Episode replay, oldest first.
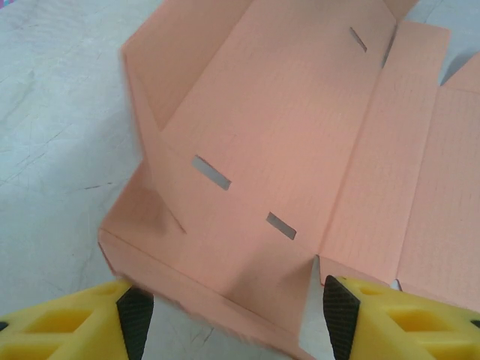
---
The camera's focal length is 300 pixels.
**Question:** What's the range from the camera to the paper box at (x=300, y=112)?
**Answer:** Maybe 16.8 centimetres.

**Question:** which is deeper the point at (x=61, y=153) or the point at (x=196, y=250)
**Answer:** That would be the point at (x=61, y=153).

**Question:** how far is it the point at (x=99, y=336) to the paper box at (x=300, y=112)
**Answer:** Roughly 14.5 centimetres.

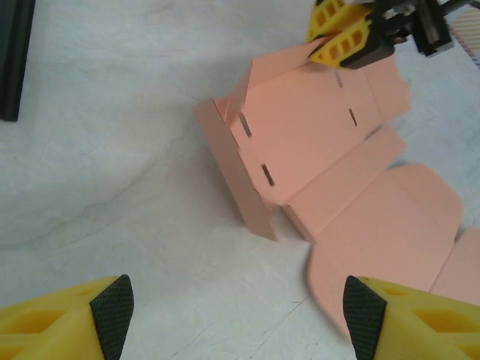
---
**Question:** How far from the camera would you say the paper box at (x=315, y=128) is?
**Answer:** I'd estimate 28.0 centimetres.

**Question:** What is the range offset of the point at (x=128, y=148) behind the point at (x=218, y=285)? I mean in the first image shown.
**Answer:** Something like 7.7 centimetres.

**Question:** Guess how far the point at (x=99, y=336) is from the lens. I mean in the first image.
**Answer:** 6.0 centimetres, roughly.

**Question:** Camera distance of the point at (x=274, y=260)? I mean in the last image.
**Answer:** Depth: 22.8 centimetres.

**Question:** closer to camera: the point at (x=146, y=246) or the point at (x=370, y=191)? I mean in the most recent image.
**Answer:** The closer one is the point at (x=146, y=246).

